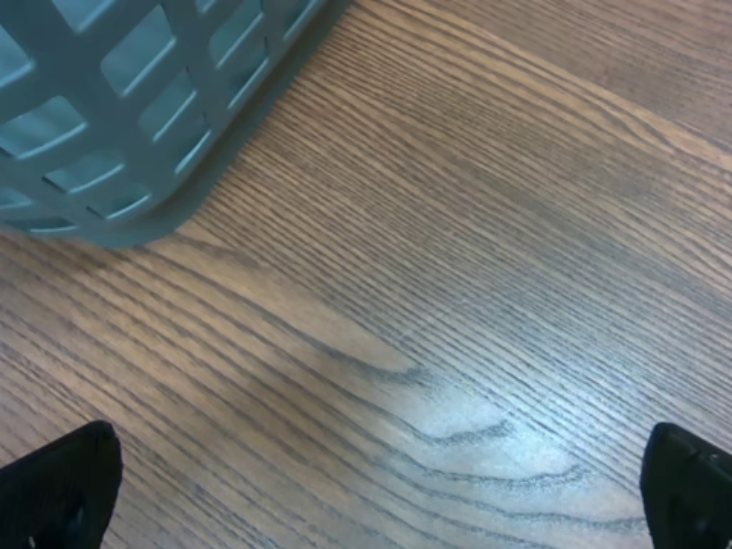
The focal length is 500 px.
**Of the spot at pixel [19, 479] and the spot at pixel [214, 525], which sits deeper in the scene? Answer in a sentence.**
As for the spot at pixel [19, 479] and the spot at pixel [214, 525], the farther away is the spot at pixel [214, 525].

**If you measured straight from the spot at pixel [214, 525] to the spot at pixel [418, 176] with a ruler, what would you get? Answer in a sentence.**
The distance from the spot at pixel [214, 525] to the spot at pixel [418, 176] is 16.1 cm.

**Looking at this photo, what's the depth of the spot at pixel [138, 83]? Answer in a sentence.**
The picture puts the spot at pixel [138, 83] at a depth of 12.3 cm.

